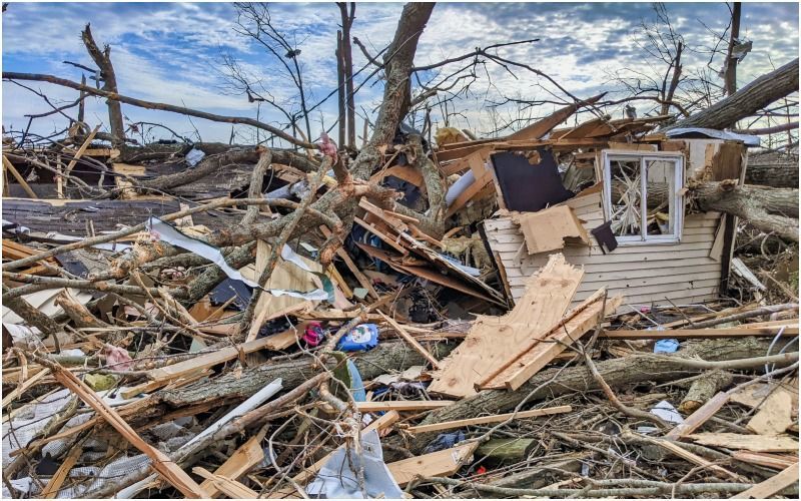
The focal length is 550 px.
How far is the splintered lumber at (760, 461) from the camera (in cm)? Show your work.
Edge pixels: (731, 456), (798, 460)
Physical span ≈ 39.4 cm
Span in the image = √((798 - 731)² + (460 - 456)²) = 67 px
Distance = focal length × physical span / span in the image = 550 × 39.4 / 67 = 323.4 cm
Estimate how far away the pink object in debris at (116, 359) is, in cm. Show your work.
Edge pixels: (104, 359), (132, 359)
Physical span ≈ 22.1 cm
Span in the image = 132 - 104 = 28 px
Distance = focal length × physical span / span in the image = 550 × 22.1 / 28 = 434.1 cm
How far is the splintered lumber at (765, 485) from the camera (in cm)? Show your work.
Edge pixels: (732, 498), (798, 462)
Physical span ≈ 40.3 cm
Span in the image = √((798 - 732)² + (498 - 462)²) = 75 px
Distance = focal length × physical span / span in the image = 550 × 40.3 / 75 = 295.5 cm
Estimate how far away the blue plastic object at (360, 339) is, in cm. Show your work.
Edge pixels: (336, 345), (378, 342)
Physical span ≈ 37.2 cm
Span in the image = √((378 - 336)² + (345 - 342)²) = 42 px
Distance = focal length × physical span / span in the image = 550 × 37.2 / 42 = 487.1 cm
